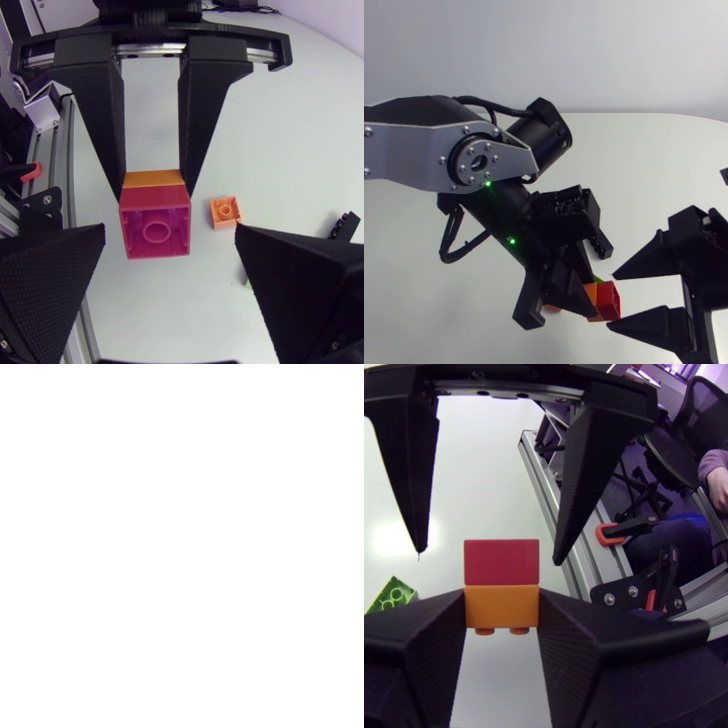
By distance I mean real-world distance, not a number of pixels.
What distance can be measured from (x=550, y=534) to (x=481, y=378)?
0.249 m

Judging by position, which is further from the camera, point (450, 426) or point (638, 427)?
point (450, 426)

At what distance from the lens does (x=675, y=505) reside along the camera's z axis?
1.808 meters

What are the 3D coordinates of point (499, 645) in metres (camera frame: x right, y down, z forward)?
(-0.045, 0.107, 0.237)

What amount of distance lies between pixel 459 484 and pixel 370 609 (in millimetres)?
207

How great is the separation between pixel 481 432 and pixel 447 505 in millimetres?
175

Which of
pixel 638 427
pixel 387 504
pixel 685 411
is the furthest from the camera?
pixel 685 411

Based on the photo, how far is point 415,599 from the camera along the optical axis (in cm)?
21.6

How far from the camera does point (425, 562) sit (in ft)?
0.809

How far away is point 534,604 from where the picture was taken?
4.37 inches

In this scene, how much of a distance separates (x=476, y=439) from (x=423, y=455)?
311 millimetres

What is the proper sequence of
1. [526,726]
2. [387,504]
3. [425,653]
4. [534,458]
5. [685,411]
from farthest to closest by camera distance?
1. [685,411]
2. [534,458]
3. [387,504]
4. [526,726]
5. [425,653]

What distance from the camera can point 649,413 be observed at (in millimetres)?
99

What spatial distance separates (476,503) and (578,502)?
0.770 ft

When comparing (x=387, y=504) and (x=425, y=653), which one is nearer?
(x=425, y=653)

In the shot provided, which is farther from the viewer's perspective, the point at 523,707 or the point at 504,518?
the point at 504,518

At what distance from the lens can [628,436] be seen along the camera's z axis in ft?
0.304

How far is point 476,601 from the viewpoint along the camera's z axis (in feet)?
0.347

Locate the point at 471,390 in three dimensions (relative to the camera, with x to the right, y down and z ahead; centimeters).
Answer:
(-3.3, -7.6, 9.5)

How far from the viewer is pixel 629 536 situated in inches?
12.33

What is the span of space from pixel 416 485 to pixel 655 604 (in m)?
0.277

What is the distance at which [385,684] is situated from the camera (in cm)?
3.0

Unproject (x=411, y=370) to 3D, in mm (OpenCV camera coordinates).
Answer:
(-55, -78, 72)
